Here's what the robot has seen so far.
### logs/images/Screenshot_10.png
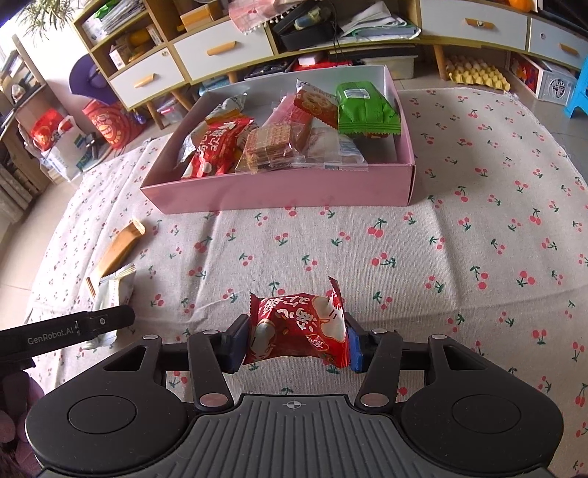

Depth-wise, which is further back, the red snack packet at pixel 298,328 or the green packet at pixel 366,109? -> the green packet
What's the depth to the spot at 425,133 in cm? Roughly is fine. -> 25 centimeters
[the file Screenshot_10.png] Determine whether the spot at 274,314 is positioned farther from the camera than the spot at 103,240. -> no
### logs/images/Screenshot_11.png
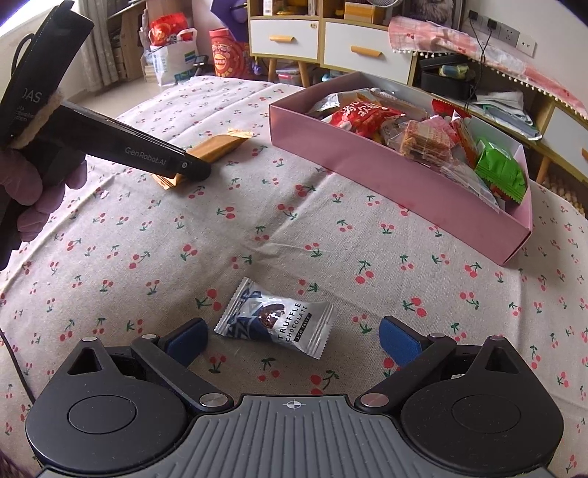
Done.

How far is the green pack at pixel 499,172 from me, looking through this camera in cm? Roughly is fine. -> 19 centimeters
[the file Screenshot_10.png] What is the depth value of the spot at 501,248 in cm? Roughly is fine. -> 17 centimeters
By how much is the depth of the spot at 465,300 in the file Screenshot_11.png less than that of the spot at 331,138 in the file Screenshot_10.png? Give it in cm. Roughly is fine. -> 5 centimeters
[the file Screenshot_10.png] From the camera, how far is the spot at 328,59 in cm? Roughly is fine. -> 83 centimeters
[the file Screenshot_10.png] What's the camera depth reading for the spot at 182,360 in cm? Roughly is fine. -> 8 centimeters
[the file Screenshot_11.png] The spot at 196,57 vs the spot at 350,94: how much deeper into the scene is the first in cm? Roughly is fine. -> 103 centimeters
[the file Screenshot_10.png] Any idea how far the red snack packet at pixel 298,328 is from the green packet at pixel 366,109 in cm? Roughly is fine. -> 19 centimeters
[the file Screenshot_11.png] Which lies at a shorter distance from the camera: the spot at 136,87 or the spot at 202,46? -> the spot at 202,46
